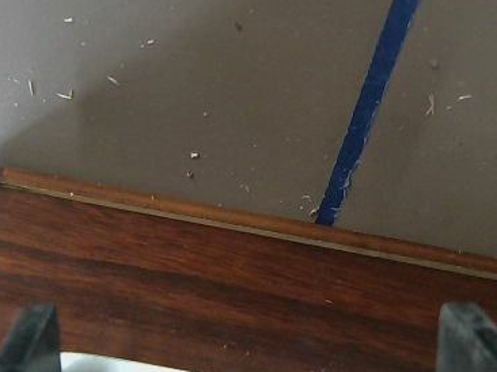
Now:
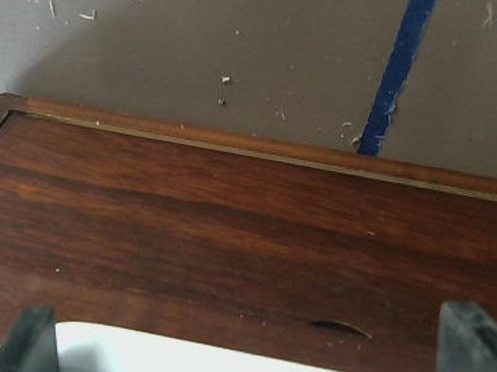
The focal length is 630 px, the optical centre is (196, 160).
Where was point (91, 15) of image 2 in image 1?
[68, 95]
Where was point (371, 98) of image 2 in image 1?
[327, 174]
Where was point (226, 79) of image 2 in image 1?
[194, 155]
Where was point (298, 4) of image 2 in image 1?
[261, 91]
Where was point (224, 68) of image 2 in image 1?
[193, 145]
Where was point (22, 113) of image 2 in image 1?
out of view
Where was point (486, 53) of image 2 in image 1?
[429, 138]
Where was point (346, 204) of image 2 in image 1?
[306, 273]
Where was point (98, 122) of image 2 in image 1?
[72, 193]
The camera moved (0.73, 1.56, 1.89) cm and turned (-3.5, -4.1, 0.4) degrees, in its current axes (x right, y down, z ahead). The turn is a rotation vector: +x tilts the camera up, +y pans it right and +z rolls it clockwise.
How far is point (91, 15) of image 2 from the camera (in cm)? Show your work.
In image 1: (68, 95)
Lens distortion: small
Without the rotation = (68, 95) rotated by (3.5, 4.1, -0.4) degrees = (113, 58)
Disparity in y = 58 − 15 = 43 px
Pixels from centre = 58 − 160 = -102 px
Depth = (focal length × move down − pixels from centre × move ahead) ÷ disparity = (630 × 1.56 − (-102) × 1.89) ÷ 43 = (982.8 − (-192.78)) ÷ 43 = 1175.58 ÷ 43 = 27.3 cm
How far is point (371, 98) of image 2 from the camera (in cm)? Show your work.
In image 1: (327, 174)
Lens distortion: small
Without the rotation = (327, 174) rotated by (3.5, 4.1, -0.4) degrees = (375, 134)
Disparity in y = 134 − 98 = 36 px
Pixels from centre = 134 − 160 = -26 px
Depth = (focal length × move down − pixels from centre × move ahead) ÷ disparity = (630 × 1.56 − (-26) × 1.89) ÷ 36 = (982.8 − (-49.14)) ÷ 36 = 1031.94 ÷ 36 = 28.7 cm
